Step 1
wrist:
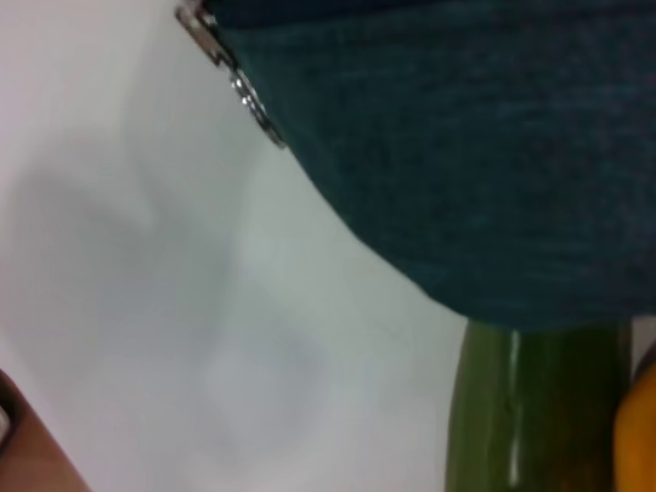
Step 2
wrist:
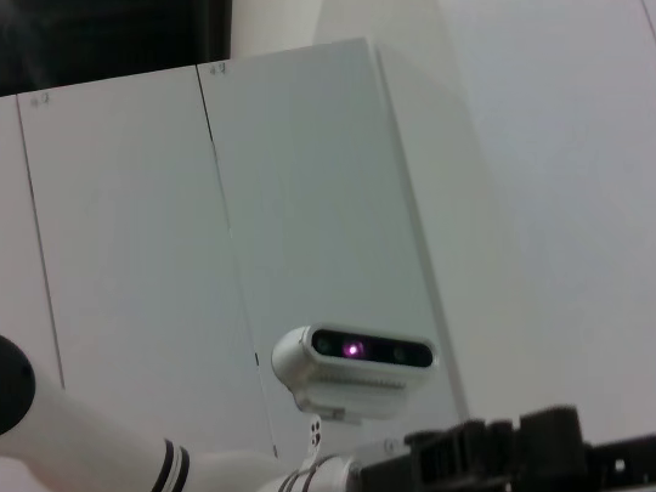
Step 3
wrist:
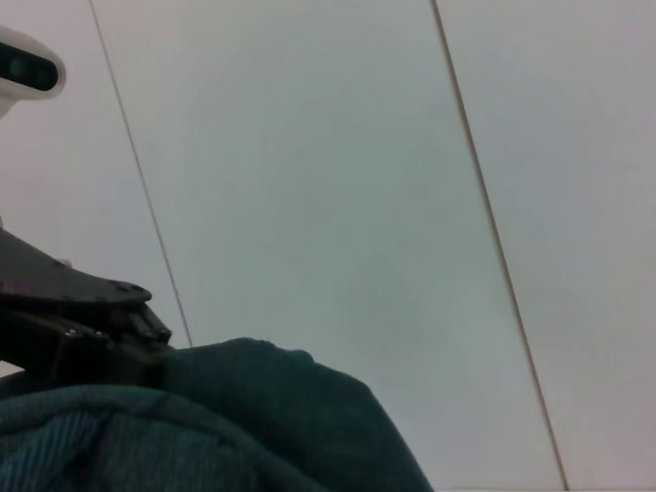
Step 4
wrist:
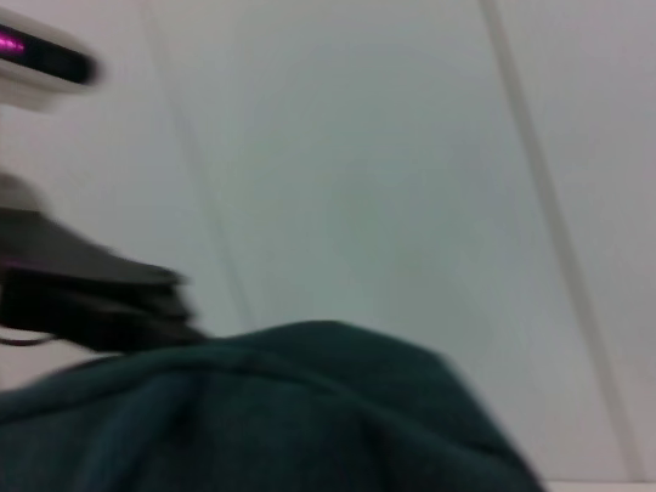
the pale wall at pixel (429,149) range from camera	55.6 cm.
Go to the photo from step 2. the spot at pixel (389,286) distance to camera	135.1 cm.
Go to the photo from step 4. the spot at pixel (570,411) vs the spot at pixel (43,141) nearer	The spot at pixel (570,411).
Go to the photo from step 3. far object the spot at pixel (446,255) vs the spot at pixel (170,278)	The spot at pixel (170,278).
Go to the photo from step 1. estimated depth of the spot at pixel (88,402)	33.9 cm.
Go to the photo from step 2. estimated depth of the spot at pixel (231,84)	145.6 cm.
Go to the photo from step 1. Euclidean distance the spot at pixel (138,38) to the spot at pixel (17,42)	7.5 cm.
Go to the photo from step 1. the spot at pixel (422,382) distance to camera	26.9 cm.
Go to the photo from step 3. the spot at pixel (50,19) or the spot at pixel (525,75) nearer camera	The spot at pixel (525,75).
